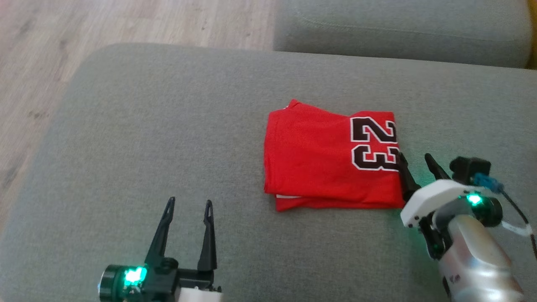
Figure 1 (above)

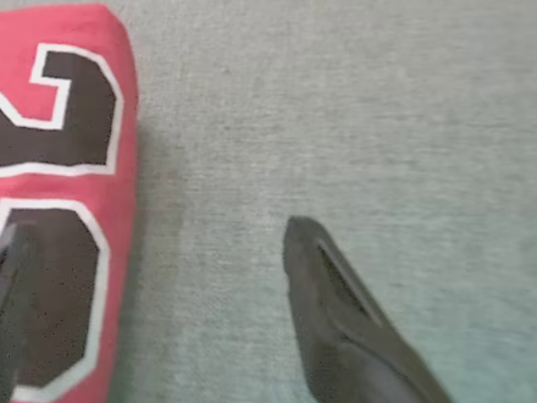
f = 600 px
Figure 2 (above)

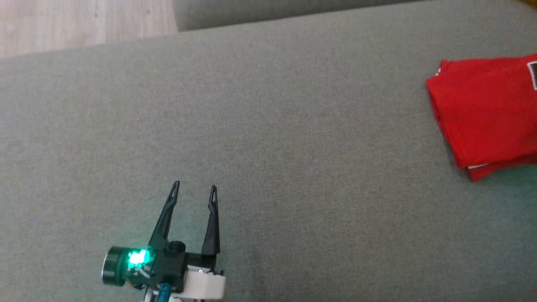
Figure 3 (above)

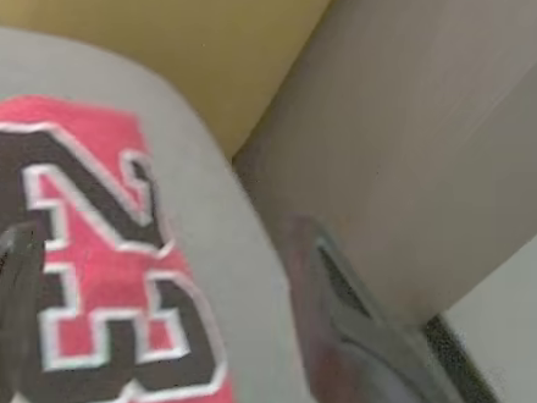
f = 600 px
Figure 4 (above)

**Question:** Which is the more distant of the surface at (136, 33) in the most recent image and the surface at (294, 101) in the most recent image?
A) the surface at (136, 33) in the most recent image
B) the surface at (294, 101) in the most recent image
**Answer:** B

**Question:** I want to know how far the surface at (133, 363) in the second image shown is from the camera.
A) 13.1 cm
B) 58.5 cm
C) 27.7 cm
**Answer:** A

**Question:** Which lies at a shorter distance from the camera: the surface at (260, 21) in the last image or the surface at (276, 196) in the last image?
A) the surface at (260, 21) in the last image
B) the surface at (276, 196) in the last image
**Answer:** A

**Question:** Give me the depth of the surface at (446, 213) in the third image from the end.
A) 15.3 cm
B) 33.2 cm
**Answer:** A

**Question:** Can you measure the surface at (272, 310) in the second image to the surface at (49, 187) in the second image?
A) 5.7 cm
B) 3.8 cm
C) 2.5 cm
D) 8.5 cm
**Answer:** A

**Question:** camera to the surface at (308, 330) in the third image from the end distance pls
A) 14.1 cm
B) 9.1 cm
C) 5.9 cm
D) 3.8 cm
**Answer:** B

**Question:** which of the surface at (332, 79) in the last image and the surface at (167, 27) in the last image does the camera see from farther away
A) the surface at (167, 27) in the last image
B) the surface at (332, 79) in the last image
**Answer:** B

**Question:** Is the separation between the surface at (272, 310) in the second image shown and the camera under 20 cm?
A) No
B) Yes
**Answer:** B

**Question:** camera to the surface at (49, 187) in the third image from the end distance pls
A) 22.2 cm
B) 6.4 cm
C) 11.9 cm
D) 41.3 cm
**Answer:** C

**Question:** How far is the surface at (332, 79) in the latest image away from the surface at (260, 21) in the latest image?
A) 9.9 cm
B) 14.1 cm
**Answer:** A

